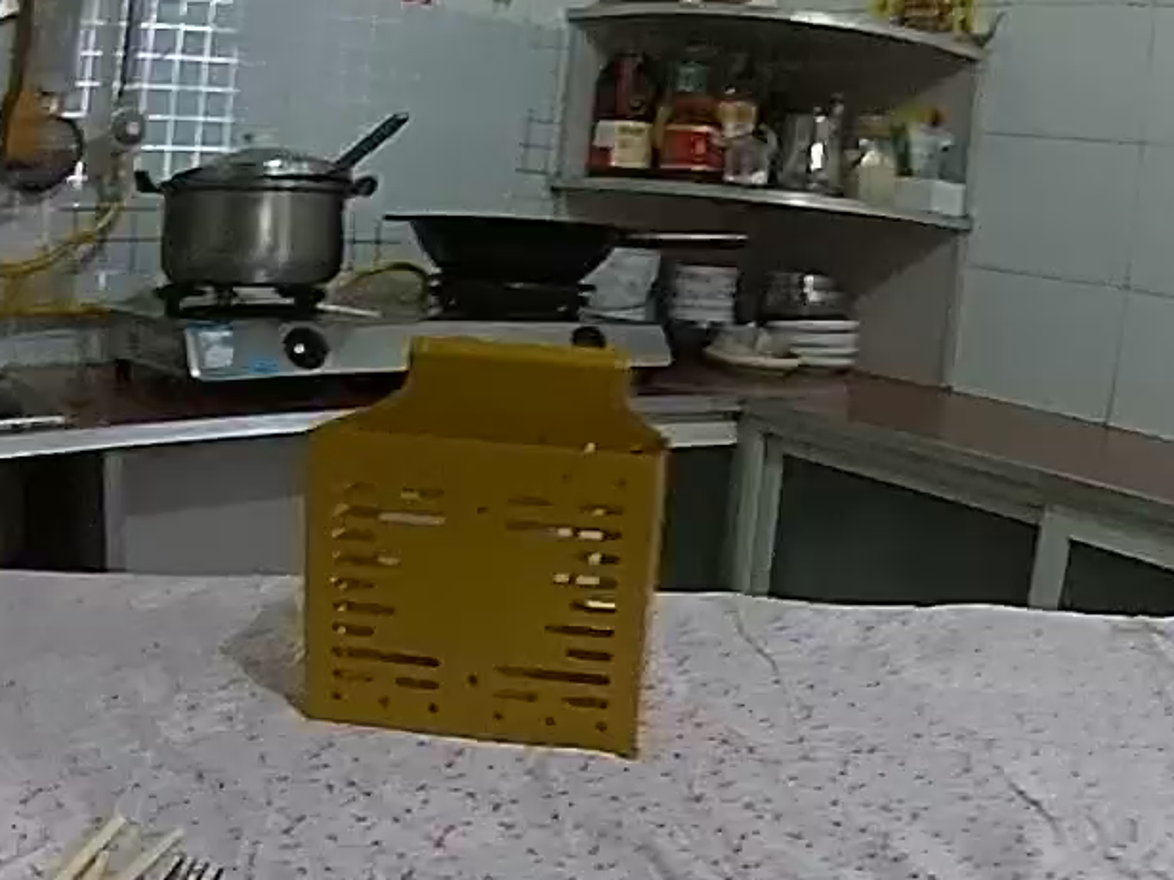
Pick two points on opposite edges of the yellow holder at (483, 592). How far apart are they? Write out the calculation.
Actual size ≈ 15.8 cm
Edges: (300, 517), (661, 548)
Size in the image = √((661 - 300)² + (548 - 517)²) = 362 px
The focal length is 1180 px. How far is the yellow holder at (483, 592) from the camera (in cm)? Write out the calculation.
Distance = focal length × actual size / size in the image = 1180 × 15.8 / 362 = 51.5 cm
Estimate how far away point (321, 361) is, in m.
1.309
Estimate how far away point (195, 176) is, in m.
1.287
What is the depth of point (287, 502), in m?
1.336
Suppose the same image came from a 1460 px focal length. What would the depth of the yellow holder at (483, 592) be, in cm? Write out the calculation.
Distance = focal length × actual size / size in the image = 1460 × 15.8 / 362 = 63.7 cm
